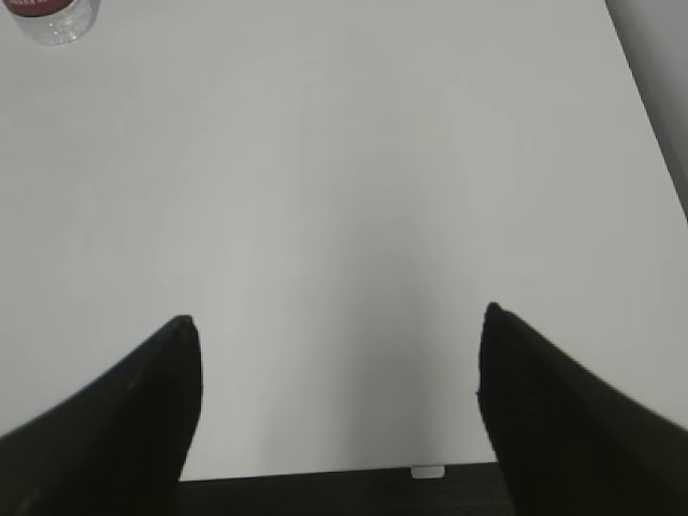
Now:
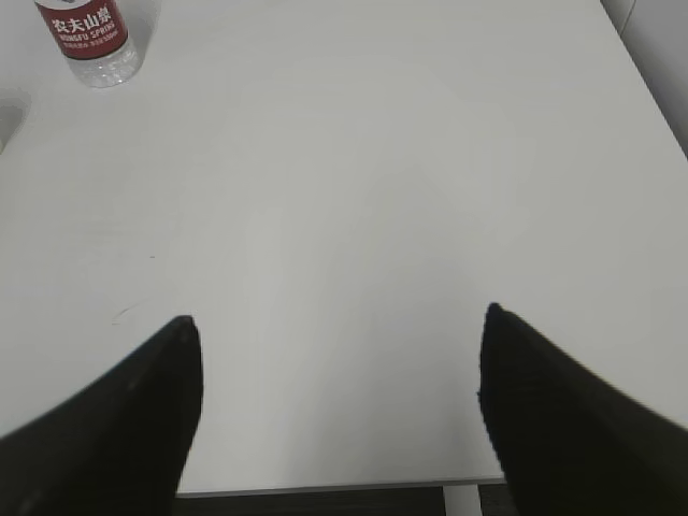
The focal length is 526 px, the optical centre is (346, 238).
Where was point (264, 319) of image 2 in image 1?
[240, 309]
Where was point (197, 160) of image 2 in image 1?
[162, 134]
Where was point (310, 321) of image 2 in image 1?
[285, 311]
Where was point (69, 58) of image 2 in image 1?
[15, 15]
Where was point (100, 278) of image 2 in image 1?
[69, 266]
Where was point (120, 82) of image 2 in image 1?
[74, 39]
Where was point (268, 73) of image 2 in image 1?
[234, 31]
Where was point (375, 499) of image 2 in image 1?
[349, 481]
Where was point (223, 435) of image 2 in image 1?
[203, 426]
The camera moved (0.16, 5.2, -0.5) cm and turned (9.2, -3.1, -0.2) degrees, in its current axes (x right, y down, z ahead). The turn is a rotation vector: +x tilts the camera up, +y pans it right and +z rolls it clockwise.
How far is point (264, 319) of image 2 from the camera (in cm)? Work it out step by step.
Match in image 1: (240, 309)
Lens distortion: small
With the camera's turn undone = (240, 309) rotated by (-9.2, 3.1, 0.2) degrees = (266, 396)
Shift in y = 396 - 319 = 77 px
Pixels from centre = 396 - 238 = 158 px
Depth = (focal length * move down - pixels from centre * move ahead) / shift = (526 * 5.2 - 158 * (-0.5)) / 77 = (2735.2 - (-79)) / 77 = 2814.2 / 77 = 36.5 cm
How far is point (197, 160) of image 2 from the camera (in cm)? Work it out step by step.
Match in image 1: (162, 134)
Lens distortion: small
With the camera's turn undone = (162, 134) rotated by (-9.2, 3.1, 0.2) degrees = (197, 220)
Shift in y = 220 - 160 = 60 px
Pixels from centre = 220 - 238 = -18 px
Depth = (focal length * move down - pixels from centre * move ahead) / shift = (526 * 5.2 - (-18) * (-0.5)) / 60 = (2735.2 - 9) / 60 = 2726.2 / 60 = 45.4 cm
